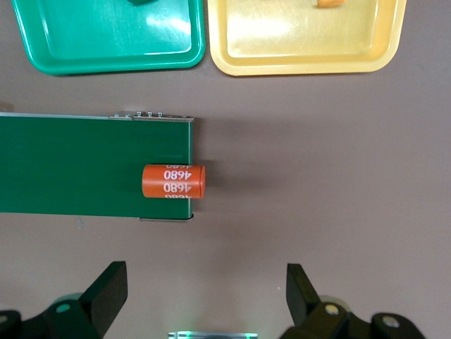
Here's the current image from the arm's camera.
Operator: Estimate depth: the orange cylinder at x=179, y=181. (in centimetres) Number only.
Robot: 37.0
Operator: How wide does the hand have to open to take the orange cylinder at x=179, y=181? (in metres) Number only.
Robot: 0.045
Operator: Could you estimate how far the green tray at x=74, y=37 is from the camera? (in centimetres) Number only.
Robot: 39.5
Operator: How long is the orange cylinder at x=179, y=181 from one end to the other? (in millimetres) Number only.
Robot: 85
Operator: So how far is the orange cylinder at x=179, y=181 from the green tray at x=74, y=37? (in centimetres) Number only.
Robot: 26.5
